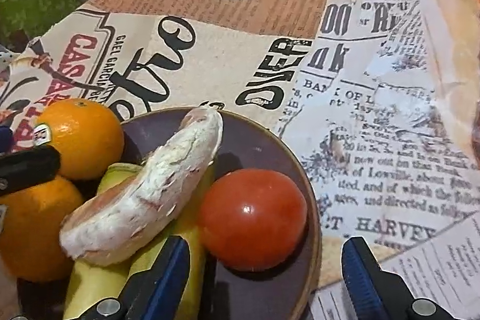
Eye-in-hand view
Question: Where would you grab the newspaper-print cloth at (399, 74), its left or right side, to pull it out toward the nearest side edge of the image?
Answer: Right.

Question: To put the newspaper-print cloth at (399, 74) at the image centre by sliding the object itself, should it move left or right?
Answer: Left.

